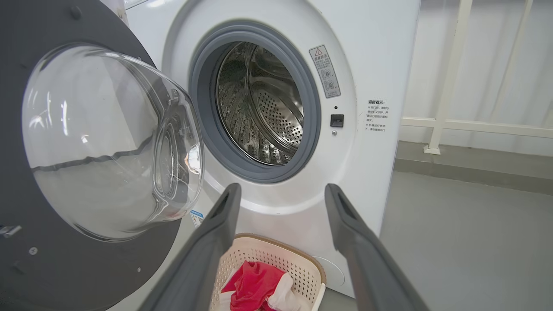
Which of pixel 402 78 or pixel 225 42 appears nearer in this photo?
pixel 402 78

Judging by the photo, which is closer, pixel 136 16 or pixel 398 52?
pixel 398 52

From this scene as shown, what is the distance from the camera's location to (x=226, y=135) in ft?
2.084

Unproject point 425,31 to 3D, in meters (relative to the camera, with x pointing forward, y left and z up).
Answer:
(0.999, -0.737, 0.693)

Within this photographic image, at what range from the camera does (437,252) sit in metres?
0.680

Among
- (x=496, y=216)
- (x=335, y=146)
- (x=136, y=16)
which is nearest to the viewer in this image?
(x=335, y=146)

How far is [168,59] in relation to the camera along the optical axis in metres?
0.510

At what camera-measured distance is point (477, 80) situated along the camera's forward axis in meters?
0.989

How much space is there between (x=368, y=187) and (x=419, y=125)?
1.021 m

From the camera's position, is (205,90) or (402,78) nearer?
(402,78)

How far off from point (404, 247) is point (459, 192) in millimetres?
498

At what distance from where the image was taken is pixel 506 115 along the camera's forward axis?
0.981m

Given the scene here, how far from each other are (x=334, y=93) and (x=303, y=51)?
9.0cm

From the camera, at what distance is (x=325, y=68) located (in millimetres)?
354

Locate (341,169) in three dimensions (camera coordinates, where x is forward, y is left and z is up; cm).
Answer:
(41.6, -13.1, 0.7)

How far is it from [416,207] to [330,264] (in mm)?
595

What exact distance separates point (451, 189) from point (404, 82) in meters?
0.971

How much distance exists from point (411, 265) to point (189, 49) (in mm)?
862

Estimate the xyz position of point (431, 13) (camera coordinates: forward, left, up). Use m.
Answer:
(0.956, -0.742, 0.753)

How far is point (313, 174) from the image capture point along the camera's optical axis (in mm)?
461

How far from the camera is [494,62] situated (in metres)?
0.928

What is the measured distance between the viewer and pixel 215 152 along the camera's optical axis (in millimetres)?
588

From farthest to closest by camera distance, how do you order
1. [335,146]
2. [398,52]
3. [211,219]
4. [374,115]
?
[335,146] → [374,115] → [398,52] → [211,219]
